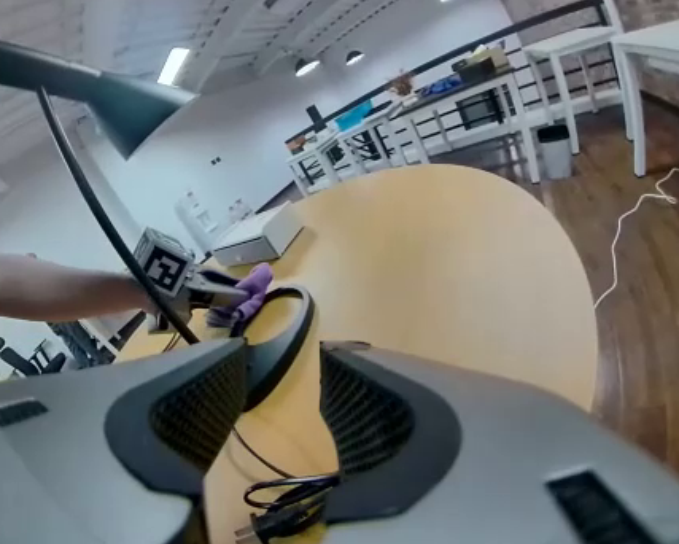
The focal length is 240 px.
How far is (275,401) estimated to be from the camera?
0.248 m

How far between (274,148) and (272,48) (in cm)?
202.7

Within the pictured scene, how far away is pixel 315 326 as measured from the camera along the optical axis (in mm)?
316

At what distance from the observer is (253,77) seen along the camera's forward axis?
3.686 metres

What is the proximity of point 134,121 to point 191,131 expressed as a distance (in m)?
4.029

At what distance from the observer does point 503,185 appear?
33.9cm

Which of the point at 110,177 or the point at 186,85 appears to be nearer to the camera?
the point at 110,177

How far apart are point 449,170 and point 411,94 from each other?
1.333 m

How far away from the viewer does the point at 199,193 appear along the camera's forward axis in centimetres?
312.8

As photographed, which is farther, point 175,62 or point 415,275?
point 175,62

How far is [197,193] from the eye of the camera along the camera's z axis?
10.185 ft

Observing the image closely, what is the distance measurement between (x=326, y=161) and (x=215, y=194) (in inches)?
84.14

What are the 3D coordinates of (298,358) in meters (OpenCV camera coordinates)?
(-0.046, 0.105, 0.284)

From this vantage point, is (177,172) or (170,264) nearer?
(170,264)

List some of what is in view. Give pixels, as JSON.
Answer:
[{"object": "plug", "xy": [287, 512]}]

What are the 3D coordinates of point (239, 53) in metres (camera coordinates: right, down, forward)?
(-1.583, -3.768, 2.791)

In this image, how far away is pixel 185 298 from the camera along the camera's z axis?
0.295 metres

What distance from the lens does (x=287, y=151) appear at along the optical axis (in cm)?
449.5
